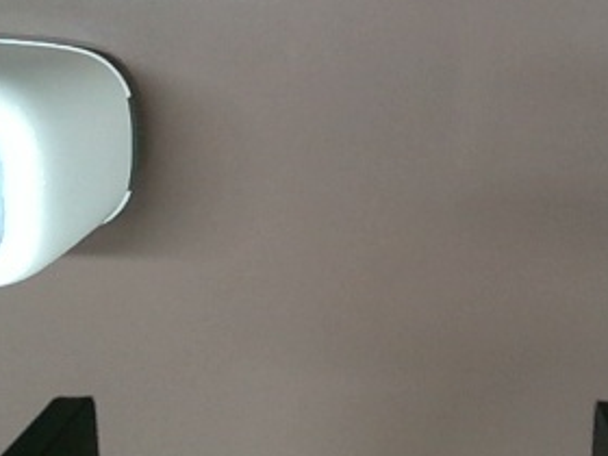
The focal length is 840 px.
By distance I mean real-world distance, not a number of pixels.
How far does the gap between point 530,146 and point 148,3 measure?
0.298m

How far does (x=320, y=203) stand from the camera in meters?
0.639

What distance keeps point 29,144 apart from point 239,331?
0.253 m

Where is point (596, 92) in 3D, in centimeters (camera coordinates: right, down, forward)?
(21.3, -9.8, 59.0)

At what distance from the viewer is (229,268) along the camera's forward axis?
0.663 meters

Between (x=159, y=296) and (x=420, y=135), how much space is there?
23.7 cm

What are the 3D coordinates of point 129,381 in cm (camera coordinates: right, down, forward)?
(-13.6, 11.9, 70.0)

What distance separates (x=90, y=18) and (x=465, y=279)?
33.9 centimetres

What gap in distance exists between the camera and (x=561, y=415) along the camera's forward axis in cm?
66.8

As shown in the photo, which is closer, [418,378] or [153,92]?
[153,92]

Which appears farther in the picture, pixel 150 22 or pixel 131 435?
pixel 131 435

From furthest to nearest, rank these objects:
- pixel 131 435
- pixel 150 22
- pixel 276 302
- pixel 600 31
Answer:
pixel 131 435 → pixel 276 302 → pixel 150 22 → pixel 600 31

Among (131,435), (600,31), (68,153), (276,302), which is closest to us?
(68,153)

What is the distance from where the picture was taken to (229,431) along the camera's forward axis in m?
0.703

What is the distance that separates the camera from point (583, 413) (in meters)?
0.665

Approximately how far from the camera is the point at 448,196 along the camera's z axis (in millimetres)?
626

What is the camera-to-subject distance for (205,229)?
0.656 metres

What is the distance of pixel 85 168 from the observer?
0.545 metres

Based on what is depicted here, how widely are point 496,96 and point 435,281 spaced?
0.149 m

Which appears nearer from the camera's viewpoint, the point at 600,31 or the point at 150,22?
the point at 600,31

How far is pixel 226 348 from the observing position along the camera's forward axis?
2.239 ft

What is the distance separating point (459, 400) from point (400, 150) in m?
0.207

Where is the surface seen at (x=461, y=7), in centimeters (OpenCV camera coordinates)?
(11.3, -15.8, 58.3)
